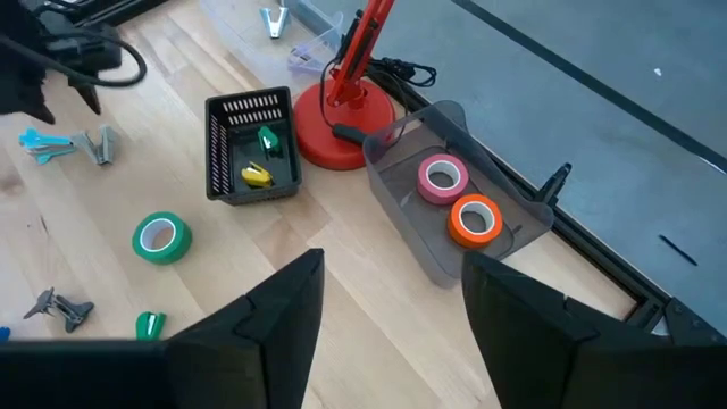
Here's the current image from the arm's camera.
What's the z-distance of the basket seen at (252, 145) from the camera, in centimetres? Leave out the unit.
52.5
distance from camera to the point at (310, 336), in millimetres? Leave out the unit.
89
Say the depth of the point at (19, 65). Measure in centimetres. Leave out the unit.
33.5
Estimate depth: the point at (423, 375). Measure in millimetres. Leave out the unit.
395
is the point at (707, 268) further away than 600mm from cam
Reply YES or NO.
YES
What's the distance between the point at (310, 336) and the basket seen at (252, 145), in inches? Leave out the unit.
18.6
